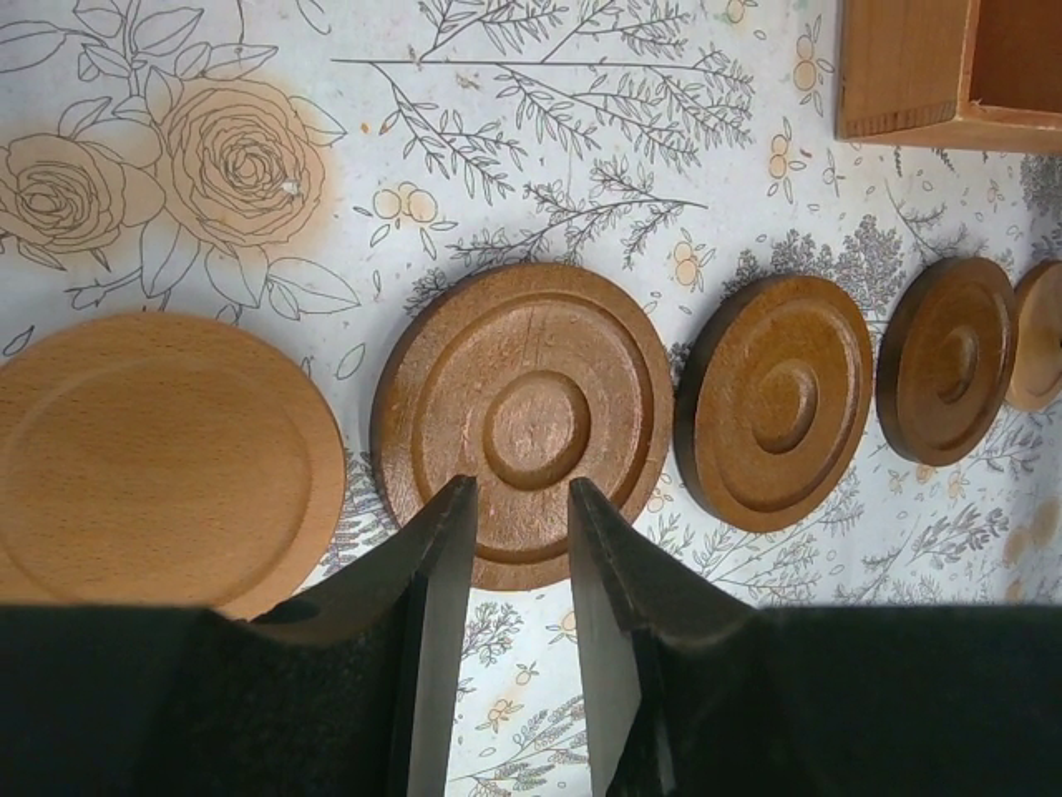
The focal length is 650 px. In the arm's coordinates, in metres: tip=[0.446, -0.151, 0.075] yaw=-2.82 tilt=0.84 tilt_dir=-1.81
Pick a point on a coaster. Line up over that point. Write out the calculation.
Coaster: at (525, 386)
Spot straight below the gripper: (432, 441)
Gap right in the image ≈ 0.032 m
Gap up in the image ≈ 0.014 m
Image right, in the arm's axes = (cos(yaw), sin(yaw)) = (cos(-2.82), sin(-2.82)) = (-0.949, -0.316)
Image up, in the arm's axes = (-sin(yaw), cos(yaw)) = (0.316, -0.949)
Move = gap right * image right + gap up * image up = 0.032 * (-0.949, -0.316) + 0.014 * (0.316, -0.949) = (-0.026, -0.023) m
New position = tip + move = (0.446, -0.151) + (-0.026, -0.023) = (0.420, -0.174) m
Distance to move = sqrt((-0.026)^2 + (-0.023)^2) = 0.035 m
Lined up to begin with (within 0.02 m)? 0.035 >= 0.02, so no
